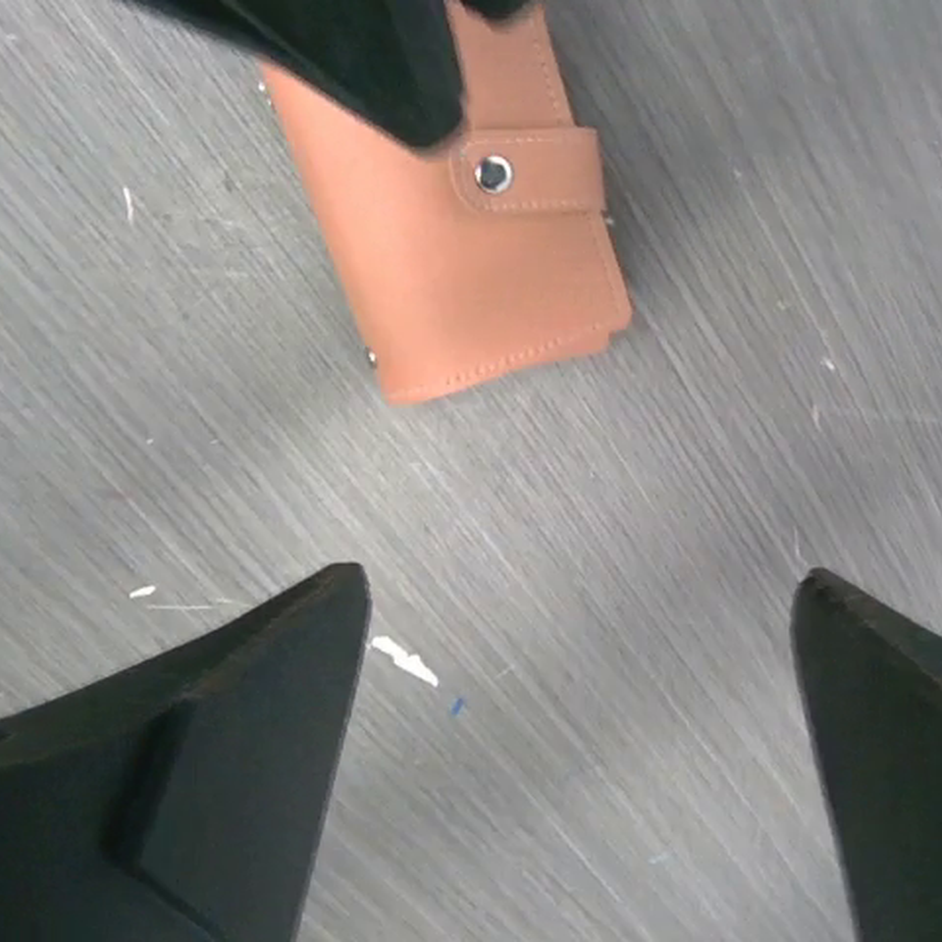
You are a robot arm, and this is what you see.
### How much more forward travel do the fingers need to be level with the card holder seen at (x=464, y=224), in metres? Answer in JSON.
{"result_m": 0.119}

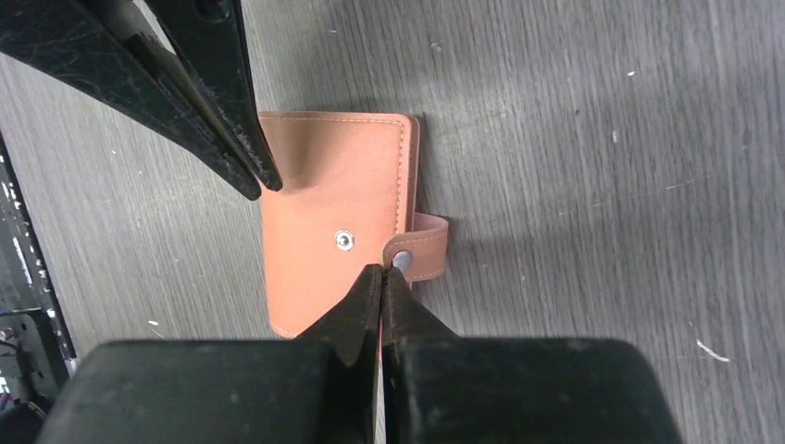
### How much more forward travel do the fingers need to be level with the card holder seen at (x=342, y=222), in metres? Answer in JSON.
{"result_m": 0.028}

